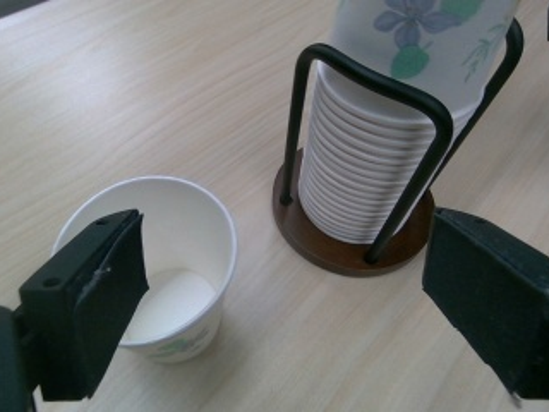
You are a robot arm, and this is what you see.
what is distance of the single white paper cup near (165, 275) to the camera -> around 221 millimetres
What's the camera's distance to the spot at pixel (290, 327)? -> around 212 millimetres
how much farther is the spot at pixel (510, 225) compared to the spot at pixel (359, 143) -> around 98 millimetres
